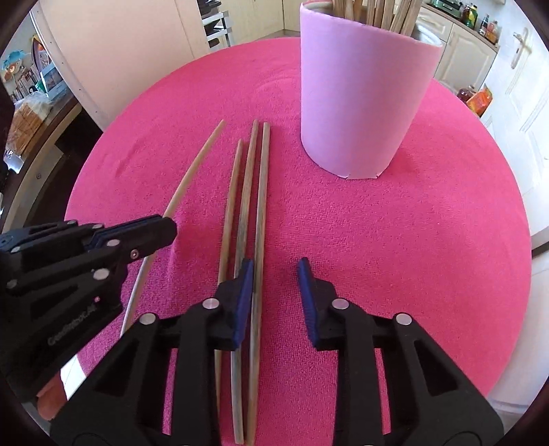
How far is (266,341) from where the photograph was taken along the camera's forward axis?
0.360ft

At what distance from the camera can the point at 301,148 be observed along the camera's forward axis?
164 millimetres

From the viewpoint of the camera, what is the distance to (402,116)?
0.095 meters

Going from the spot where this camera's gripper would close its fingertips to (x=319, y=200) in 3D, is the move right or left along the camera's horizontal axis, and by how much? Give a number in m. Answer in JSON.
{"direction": "right", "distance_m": 0.029}

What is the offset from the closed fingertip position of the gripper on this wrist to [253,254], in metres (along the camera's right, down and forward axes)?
(-0.015, -0.009, 0.003)

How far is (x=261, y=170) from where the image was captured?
154 millimetres

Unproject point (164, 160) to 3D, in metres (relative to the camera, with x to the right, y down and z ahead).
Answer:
(-0.101, -0.047, 0.170)

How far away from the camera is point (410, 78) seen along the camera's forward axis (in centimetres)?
6.9

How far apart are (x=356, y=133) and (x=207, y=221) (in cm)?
11.3

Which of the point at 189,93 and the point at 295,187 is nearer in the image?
the point at 295,187

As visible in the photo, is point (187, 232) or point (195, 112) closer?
point (187, 232)

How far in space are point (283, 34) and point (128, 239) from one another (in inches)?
101.12

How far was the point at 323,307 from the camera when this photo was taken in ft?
0.258

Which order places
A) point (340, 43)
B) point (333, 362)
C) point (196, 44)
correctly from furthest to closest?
point (196, 44), point (333, 362), point (340, 43)

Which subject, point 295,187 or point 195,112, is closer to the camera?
point 295,187

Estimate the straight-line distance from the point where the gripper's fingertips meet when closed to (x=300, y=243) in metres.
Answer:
0.023

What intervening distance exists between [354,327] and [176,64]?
1.612 feet

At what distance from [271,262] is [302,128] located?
100mm

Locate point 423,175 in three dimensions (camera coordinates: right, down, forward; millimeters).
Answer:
(126, -31, 146)

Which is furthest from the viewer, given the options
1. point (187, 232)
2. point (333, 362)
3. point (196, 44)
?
point (196, 44)

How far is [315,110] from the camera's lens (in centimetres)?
11.7

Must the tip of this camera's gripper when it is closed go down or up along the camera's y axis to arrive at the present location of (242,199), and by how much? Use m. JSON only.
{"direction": "up", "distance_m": 0.045}

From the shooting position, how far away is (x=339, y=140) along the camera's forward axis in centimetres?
12.3

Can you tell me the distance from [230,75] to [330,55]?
192 mm

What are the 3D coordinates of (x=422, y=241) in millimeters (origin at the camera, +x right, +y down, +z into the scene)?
(106, 21, 126)

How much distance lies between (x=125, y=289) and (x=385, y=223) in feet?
0.653

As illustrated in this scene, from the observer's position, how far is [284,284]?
12.4 cm
